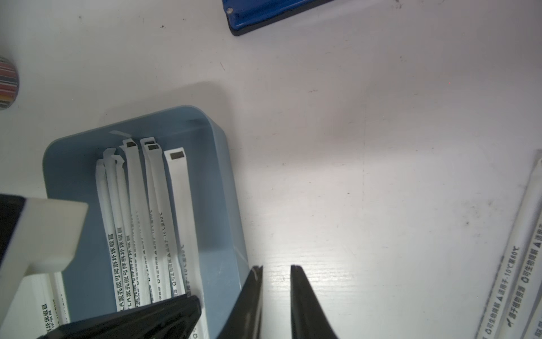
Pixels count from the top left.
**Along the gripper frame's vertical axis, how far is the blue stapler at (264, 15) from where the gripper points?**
Up by 12.8 cm.

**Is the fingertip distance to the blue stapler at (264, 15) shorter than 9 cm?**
No.

